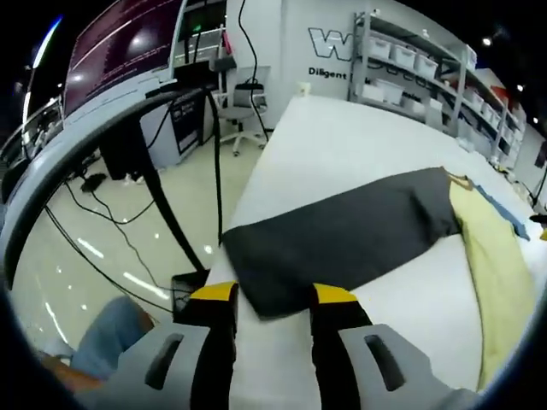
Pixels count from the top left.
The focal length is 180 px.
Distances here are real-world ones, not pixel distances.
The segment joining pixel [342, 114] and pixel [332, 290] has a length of 62.8cm.
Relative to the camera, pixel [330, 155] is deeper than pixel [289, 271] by 15.8cm.
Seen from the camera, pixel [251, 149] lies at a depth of 200.7cm.
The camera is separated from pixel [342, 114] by 55.9cm.
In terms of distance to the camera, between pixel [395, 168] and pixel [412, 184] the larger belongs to pixel [395, 168].
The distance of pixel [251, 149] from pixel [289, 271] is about 201.4cm.
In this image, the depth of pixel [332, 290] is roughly 9.4cm.
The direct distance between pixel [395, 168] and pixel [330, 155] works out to 12.8cm.
